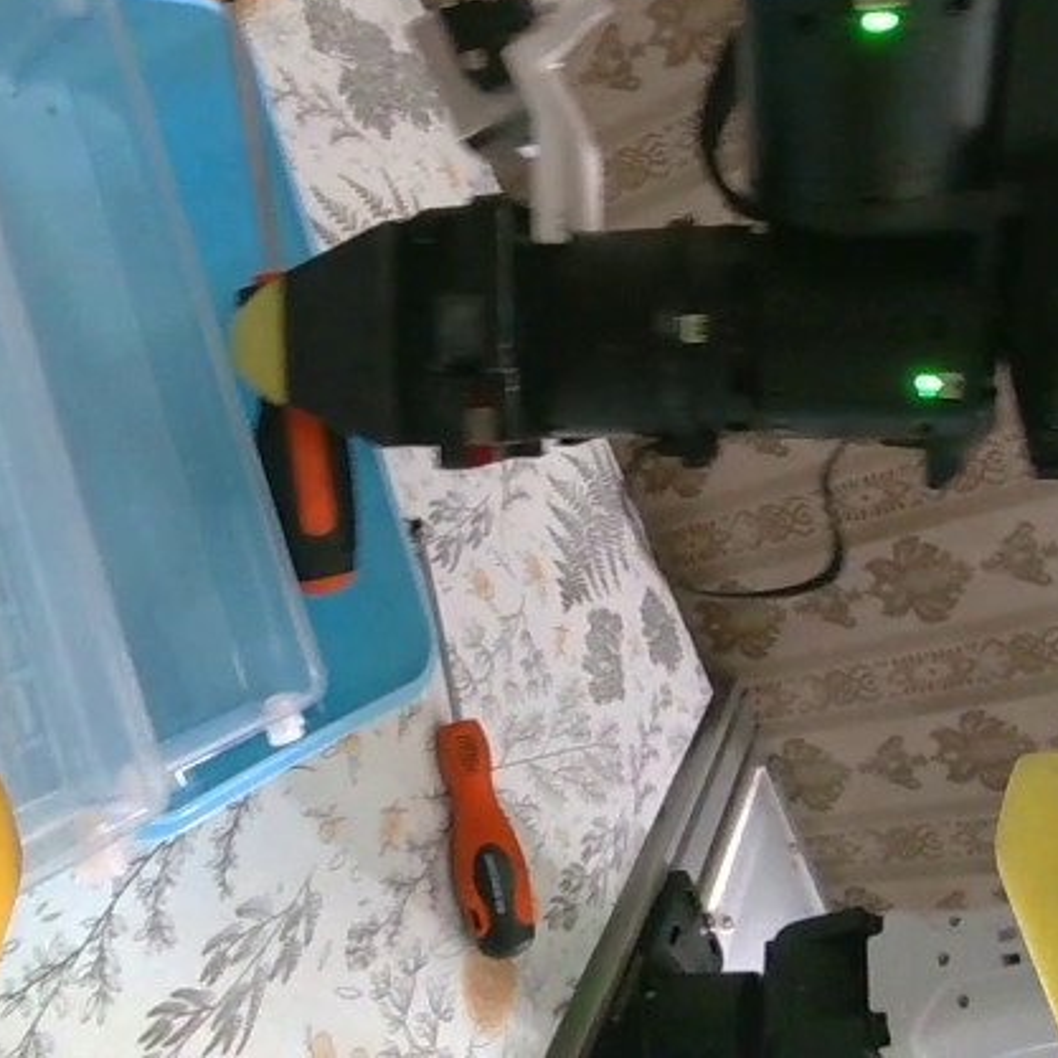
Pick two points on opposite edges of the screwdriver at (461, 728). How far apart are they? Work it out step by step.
Actual size ≈ 20.1 cm
Endpoints: (420, 522), (507, 958)
Size in pixels = sqrt((507 - 420)^2 + (958 - 522)^2) = 445 px
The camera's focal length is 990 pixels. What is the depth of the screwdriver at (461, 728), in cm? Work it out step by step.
Distance = focal length * actual size / size in pixels = 990 * 20.1 / 445 = 44.7 cm
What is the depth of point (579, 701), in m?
0.575
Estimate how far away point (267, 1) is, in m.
0.525
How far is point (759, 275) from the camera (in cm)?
23.5
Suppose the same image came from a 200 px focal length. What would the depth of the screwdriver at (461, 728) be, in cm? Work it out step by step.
Distance = focal length * actual size / size in pixels = 200 * 20.1 / 445 = 9.0 cm
